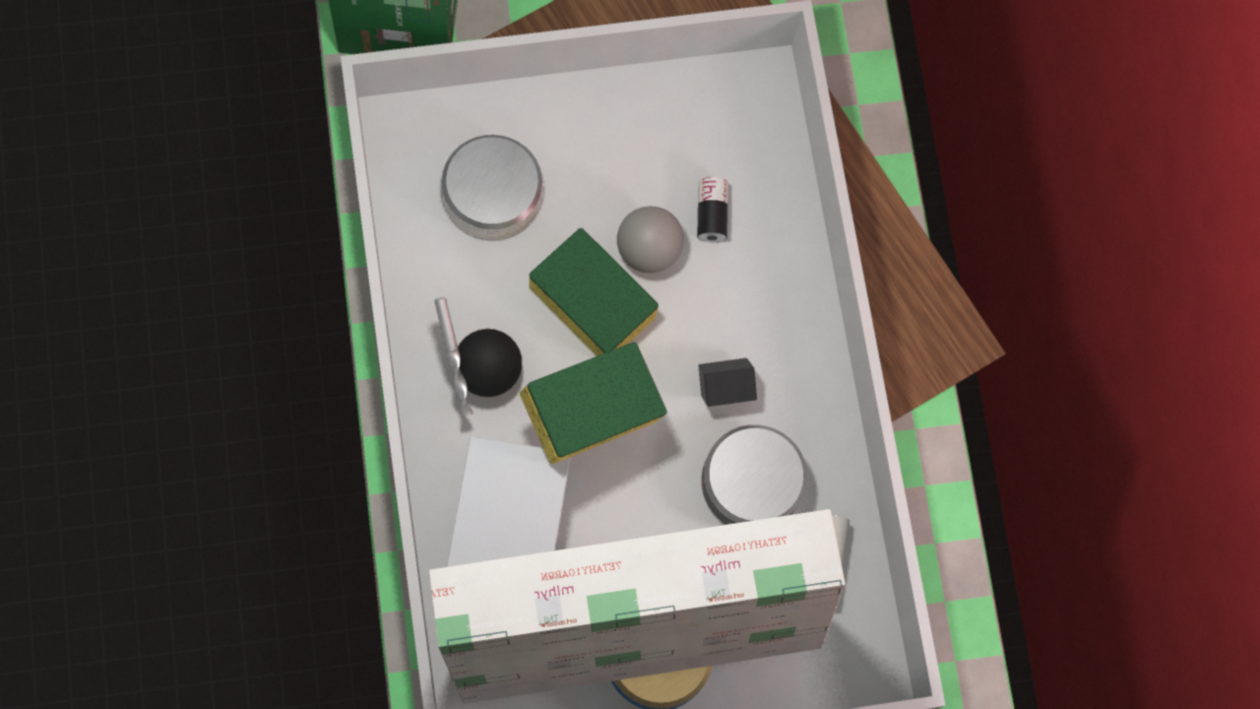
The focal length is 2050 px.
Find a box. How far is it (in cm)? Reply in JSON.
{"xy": [638, 606], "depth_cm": 142.3}
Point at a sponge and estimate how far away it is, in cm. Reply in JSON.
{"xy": [593, 293], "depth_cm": 169.9}
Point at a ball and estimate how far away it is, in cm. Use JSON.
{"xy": [489, 362], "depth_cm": 166.0}
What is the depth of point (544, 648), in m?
1.469
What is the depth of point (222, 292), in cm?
262.7
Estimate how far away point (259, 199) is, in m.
2.662
